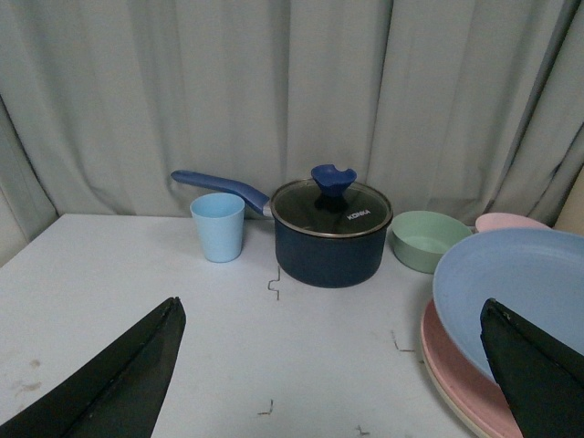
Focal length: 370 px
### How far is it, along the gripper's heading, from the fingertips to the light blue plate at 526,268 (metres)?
Roughly 0.278m

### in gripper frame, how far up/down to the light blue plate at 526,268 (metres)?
0.199m down

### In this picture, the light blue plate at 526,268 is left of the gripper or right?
Right

